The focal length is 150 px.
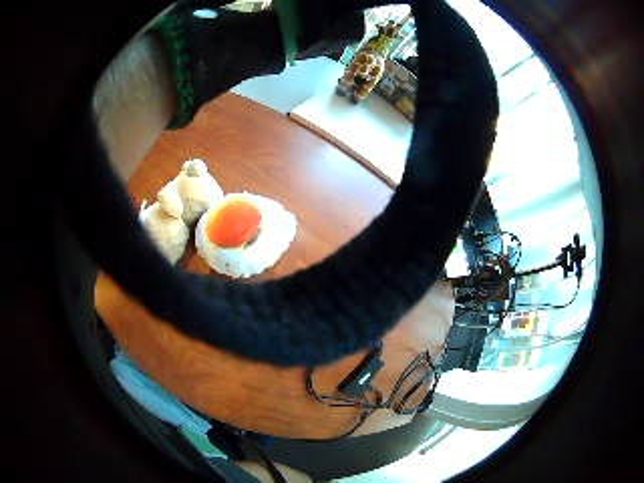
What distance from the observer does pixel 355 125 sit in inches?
14.08

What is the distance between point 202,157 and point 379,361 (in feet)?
1.623

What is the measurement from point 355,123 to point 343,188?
23.9cm

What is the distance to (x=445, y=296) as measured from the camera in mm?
377

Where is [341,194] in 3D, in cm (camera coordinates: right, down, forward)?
(2.6, -7.1, 27.4)

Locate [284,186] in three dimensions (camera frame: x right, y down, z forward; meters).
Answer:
(-0.067, -0.074, 0.230)

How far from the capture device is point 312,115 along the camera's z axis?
306mm

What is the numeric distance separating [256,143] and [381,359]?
0.488 meters

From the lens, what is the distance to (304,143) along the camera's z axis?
10.86 inches

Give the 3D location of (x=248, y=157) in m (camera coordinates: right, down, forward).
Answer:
(-0.129, -0.123, 0.216)

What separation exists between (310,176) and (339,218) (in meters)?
0.090

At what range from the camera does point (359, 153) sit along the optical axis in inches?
12.53

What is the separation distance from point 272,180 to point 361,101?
0.485 metres

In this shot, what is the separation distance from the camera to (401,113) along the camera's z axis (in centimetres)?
53.6

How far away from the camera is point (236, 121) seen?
224 millimetres

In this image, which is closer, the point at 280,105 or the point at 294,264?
the point at 294,264

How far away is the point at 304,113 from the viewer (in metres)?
0.298

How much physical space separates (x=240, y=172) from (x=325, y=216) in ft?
0.498

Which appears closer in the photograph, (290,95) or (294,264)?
(294,264)

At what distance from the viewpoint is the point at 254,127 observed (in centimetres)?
23.8
